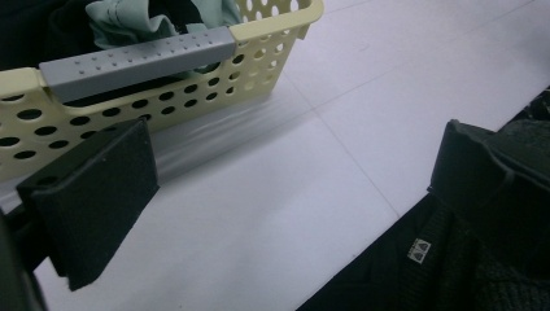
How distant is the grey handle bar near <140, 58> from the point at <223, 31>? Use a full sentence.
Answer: Measured in 3D, the distance from the point at <223, 31> to the grey handle bar near <140, 58> is 4.0 centimeters.
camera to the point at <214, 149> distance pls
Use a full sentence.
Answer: From the lens, the point at <214, 149> is about 19.6 centimeters away.
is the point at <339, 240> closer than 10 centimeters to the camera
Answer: no
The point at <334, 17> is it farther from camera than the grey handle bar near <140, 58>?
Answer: yes
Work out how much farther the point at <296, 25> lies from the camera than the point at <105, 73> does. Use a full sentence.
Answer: The offset in depth of the point at <296, 25> relative to the point at <105, 73> is 4.0 centimeters.
